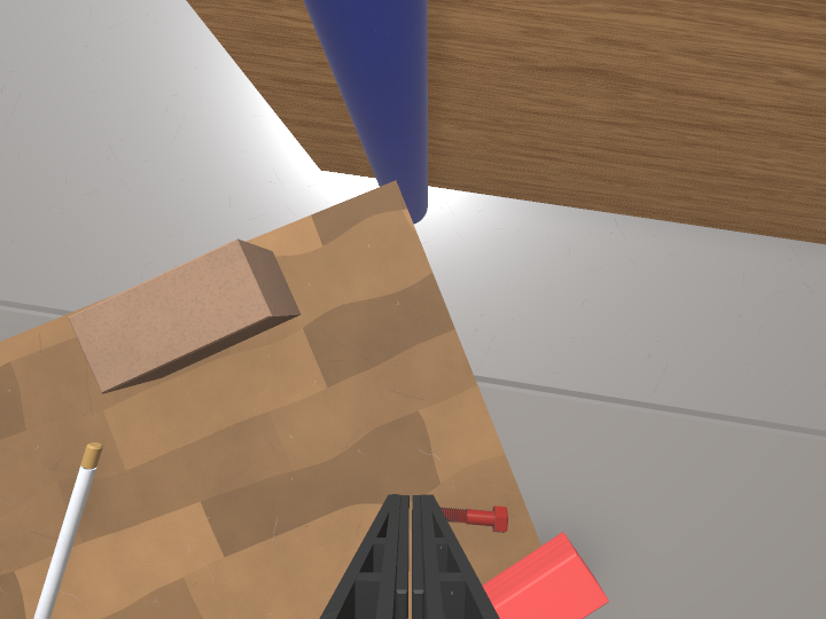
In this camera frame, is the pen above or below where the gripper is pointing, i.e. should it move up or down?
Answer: Down
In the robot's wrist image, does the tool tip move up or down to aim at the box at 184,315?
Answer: Up
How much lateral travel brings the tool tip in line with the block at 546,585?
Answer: Right: 6.9 cm
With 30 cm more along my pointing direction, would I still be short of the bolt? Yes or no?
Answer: No
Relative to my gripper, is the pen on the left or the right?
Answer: Left
